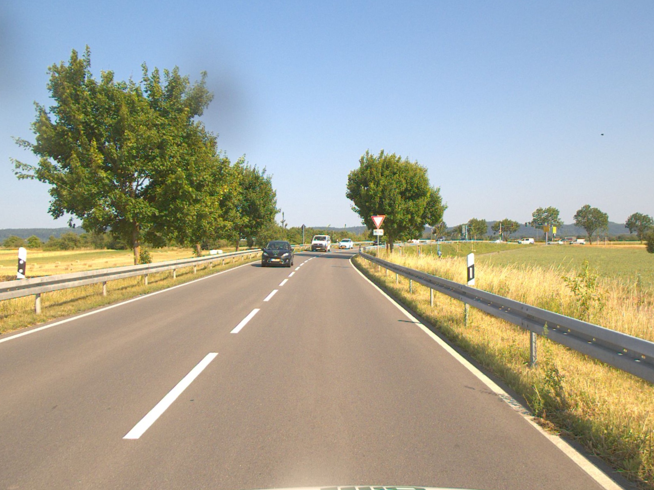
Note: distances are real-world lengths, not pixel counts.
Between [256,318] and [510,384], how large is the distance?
21.9 ft

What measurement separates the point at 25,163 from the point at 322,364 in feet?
80.7

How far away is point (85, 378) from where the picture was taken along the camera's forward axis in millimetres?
7274

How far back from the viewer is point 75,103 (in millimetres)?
29069

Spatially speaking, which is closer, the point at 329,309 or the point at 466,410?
the point at 466,410

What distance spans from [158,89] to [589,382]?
28.5 m

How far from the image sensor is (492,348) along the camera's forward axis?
9.04 m

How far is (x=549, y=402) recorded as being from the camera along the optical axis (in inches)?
240

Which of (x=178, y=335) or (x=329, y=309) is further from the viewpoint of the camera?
(x=329, y=309)

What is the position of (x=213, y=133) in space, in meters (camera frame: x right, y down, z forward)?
(-5.62, -5.28, 32.99)

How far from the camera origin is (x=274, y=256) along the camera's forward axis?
38702mm

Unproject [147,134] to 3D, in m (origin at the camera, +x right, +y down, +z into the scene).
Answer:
(-7.64, -4.50, 28.31)

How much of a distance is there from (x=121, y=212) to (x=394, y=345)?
2582 cm

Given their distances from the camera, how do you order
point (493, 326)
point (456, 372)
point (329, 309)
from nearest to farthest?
point (456, 372) → point (493, 326) → point (329, 309)

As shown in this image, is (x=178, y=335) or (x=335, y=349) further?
(x=178, y=335)

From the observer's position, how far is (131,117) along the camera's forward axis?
30.7 meters

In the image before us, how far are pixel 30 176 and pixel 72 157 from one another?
1908 mm

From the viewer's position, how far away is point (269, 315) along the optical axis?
13.4 metres

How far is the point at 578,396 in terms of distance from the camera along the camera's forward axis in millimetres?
6150

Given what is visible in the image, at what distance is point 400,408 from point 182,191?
25.4 m

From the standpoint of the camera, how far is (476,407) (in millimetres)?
6143

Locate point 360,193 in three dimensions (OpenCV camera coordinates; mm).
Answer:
(3016, -4452, 59728)

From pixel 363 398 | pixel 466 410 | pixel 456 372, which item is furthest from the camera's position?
pixel 456 372
